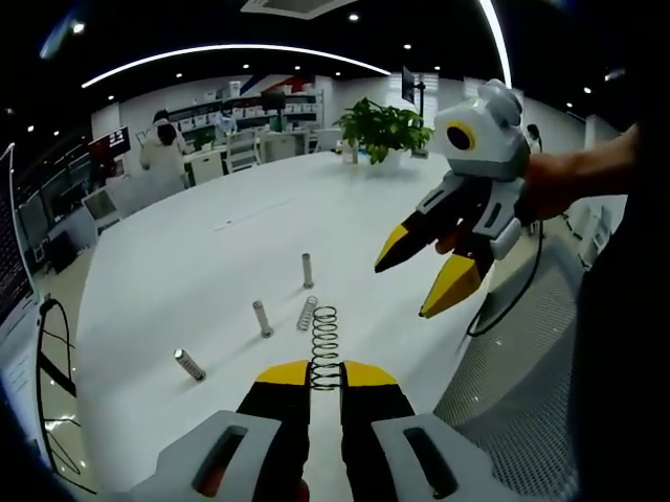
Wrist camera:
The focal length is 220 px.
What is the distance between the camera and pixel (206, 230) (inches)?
Its depth is about 20 inches.

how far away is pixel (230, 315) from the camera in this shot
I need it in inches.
Estimated at 12 inches.

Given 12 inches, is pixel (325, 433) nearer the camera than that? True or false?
true

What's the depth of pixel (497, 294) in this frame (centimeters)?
It's 29 centimeters away.

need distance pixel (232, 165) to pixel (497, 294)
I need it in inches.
It comes to 124 inches.

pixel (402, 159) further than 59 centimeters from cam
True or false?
true

